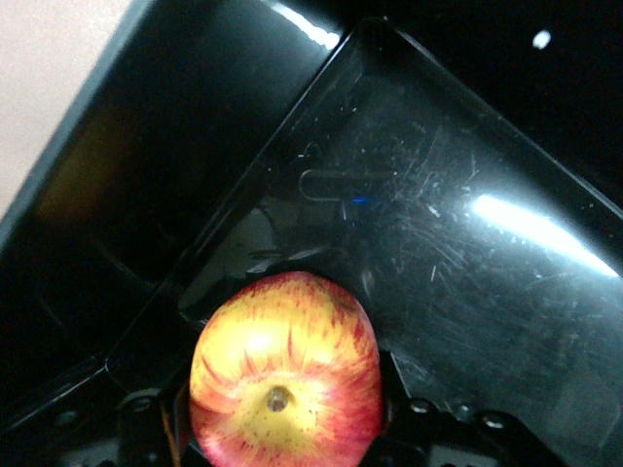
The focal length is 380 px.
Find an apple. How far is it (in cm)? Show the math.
Location: (284, 375)
Edge pixels: (191, 369), (380, 369)
Size in pixels = 380 - 191 = 189 px
Real size ≈ 6.2 cm
Depth = focal length · real size / size in pixels = 380 · 6.2 / 189 = 12.5 cm
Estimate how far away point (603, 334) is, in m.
0.161
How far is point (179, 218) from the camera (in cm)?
14.7
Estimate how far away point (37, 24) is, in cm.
18.2
